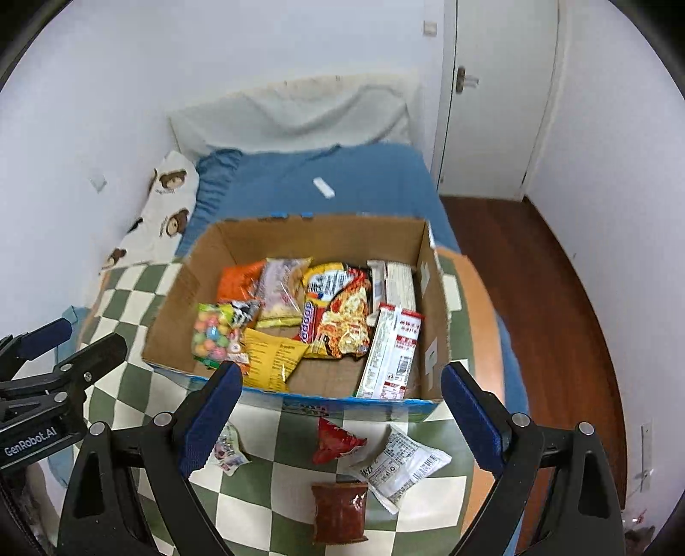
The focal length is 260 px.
Input: Nearer to camera: the open cardboard box at (206, 252), or the surface at (135, 146)?
Output: The closer one is the open cardboard box at (206, 252).
Input: Work out whether the surface at (463, 82) or the surface at (351, 516) is the more distant one.
Output: The surface at (463, 82) is farther.
Input: How far is the green-and-white checked cloth at (266, 505) from where the picture was taken?
Output: 0.236 meters or so.
Input: How far does the open cardboard box at (206, 252) sit from the small white candy pack at (227, 449)?
Output: I'd say 0.290 meters.
Input: The small white candy pack at (227, 449) or the dark red packet at (341, 505), farther from camera?
Output: Farther: the small white candy pack
Input: Checking: how far is the noodle pack at (343, 317) from my camera right now?
Output: Around 0.333 meters.
